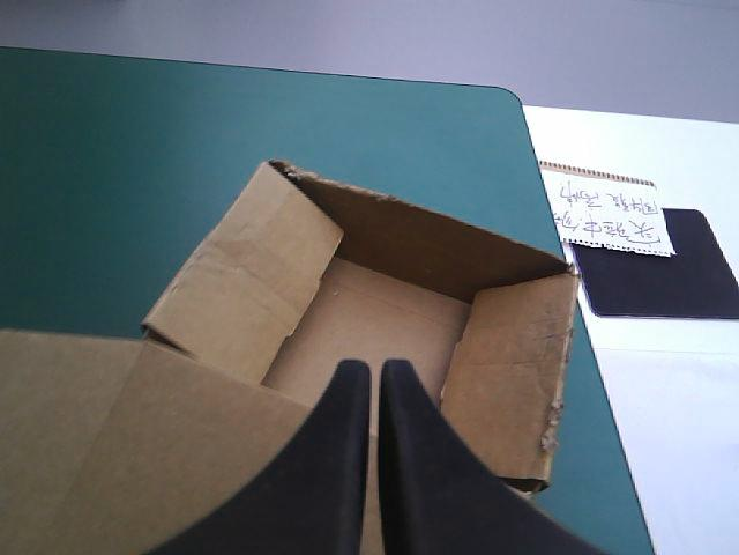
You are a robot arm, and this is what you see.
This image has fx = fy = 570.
[request] Work out how far the spot at <490, 508> is from the camera's viewpoint. Measure in millimetres.
[reply] approx. 69 mm
[request] Does the gap between the lens and the tray at pixel <381, 306> exceed 1000 mm? True or false?
[reply] false
[request] What distance separates the spot at <729, 301> from the camera in millimetres?
[reply] approx. 597 mm
[request] Find the distance between the tray at pixel <381, 306> and the spot at <428, 125>. Measure in millimetres.
[reply] approx. 246 mm
[request] What's the camera's distance to the spot at <61, 78> in millimetres?
[reply] approx. 616 mm
